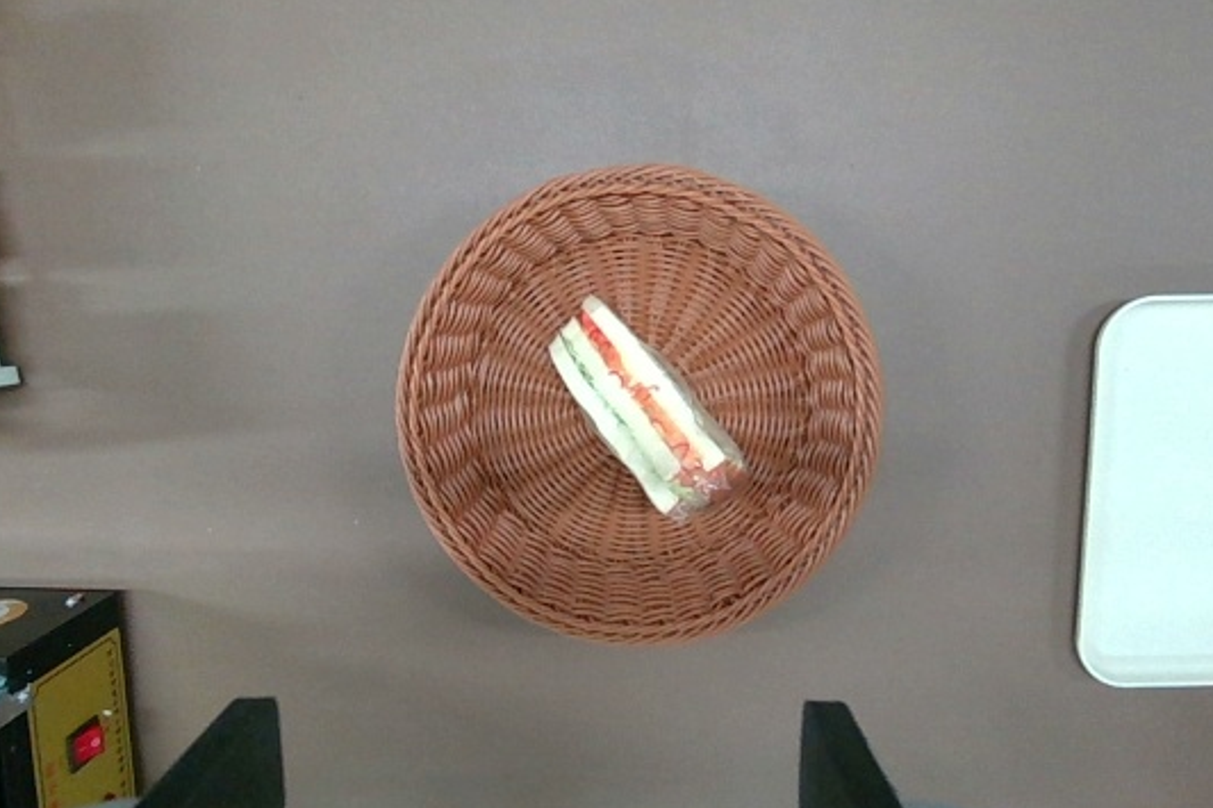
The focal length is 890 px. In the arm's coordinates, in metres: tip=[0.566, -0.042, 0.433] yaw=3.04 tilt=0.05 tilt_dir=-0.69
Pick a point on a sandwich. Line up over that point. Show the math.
Sandwich: pixel (645, 408)
Where the gripper would land: (615, 441)
Gap right in the image: about 0.017 m
Gap up in the image: about 0.019 m
Image right, in the arm's axes = (cos(yaw), sin(yaw)) = (cos(3.04), sin(3.04)) = (-0.995, 0.101)
Image up, in the arm's axes = (-sin(yaw), cos(yaw)) = (-0.101, -0.995)
Move = gap right * image right + gap up * image up = 0.017 * (-0.995, 0.101) + 0.019 * (-0.101, -0.995) = (-0.019, -0.017) m
New position = tip + move = (0.566, -0.042) + (-0.019, -0.017) = (0.547, -0.059) m
Length of the move = sqrt((-0.019)^2 + (-0.017)^2) = 0.025 m
Lined up to begin with (within 0.02 m)? 0.025 >= 0.02, so no
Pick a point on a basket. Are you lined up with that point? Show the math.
Basket: pixel (474, 485)
Where the gripper would land: (615, 441)
Gap right in the image: about -0.095 m
Gap up in the image: about -0.040 m
Image right, in the arm's axes = (cos(yaw), sin(yaw)) = (cos(3.04), sin(3.04)) = (-0.995, 0.101)
Image up, in the arm's axes = (-sin(yaw), cos(yaw)) = (-0.101, -0.995)
Move = gap right * image right + gap up * image up = -0.095 * (-0.995, 0.101) + (-0.040) * (-0.101, -0.995) = (0.099, 0.030) m
New position = tip + move = (0.566, -0.042) + (0.099, 0.030) = (0.665, -0.012) m
Length of the move = sqrt(0.099^2 + 0.030^2) = 0.103 m
Lined up (within 0.02 m)? 0.103 >= 0.02, so no
